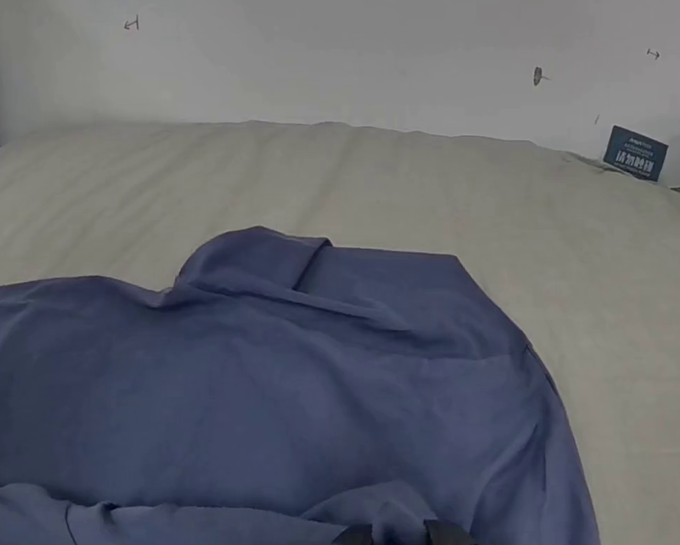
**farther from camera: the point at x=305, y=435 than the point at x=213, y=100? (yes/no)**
no

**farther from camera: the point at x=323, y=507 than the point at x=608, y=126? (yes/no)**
no

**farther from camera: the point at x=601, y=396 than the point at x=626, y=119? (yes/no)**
no

